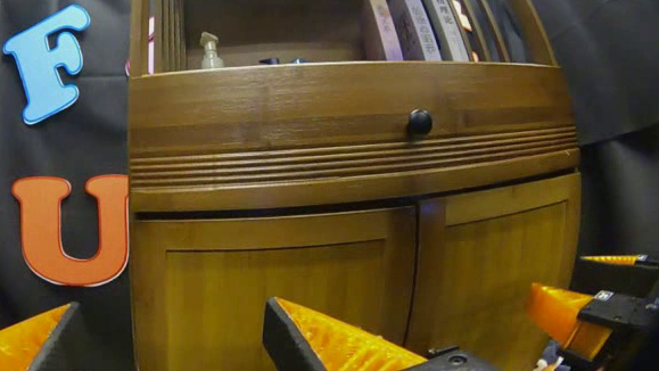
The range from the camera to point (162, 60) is 42.9 cm.
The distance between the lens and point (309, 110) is 32.6 cm.
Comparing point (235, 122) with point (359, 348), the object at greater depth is point (235, 122).
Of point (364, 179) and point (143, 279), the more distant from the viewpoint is point (364, 179).
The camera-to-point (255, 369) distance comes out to 31.6 cm.
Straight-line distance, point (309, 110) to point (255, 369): 28.5 cm.
